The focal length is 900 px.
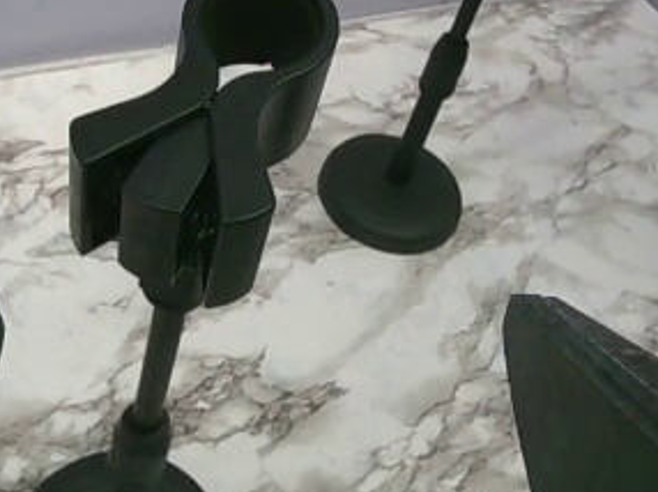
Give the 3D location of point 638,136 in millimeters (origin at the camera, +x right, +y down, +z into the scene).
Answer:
(276, -98, 811)

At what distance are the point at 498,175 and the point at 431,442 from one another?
25.6cm

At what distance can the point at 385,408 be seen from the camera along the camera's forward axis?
0.568 meters

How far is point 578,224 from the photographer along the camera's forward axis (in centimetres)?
71.8

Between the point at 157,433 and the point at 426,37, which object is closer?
the point at 157,433

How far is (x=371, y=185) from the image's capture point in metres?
0.665

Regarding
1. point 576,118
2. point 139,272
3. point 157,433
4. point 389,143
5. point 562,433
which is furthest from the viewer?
point 576,118

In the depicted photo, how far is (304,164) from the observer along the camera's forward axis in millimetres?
685

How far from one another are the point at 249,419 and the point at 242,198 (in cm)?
34.8

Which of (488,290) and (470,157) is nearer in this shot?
(488,290)

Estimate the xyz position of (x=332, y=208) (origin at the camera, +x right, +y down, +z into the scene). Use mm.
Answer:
(2, -28, 653)

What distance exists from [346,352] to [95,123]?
390 mm

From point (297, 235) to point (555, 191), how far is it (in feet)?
0.752

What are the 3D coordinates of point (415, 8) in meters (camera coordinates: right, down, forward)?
(0.083, -0.229, 0.862)

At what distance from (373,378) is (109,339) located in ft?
0.549

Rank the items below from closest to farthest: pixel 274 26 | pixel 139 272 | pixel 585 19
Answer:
pixel 139 272 < pixel 274 26 < pixel 585 19

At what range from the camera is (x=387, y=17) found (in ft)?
2.736

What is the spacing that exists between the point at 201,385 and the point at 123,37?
0.316 metres

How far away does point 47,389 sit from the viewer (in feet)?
1.700

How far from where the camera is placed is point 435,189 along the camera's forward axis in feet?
2.232

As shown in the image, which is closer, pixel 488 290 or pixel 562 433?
pixel 562 433

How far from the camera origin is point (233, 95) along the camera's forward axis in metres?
0.230

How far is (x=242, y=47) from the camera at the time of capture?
272 millimetres
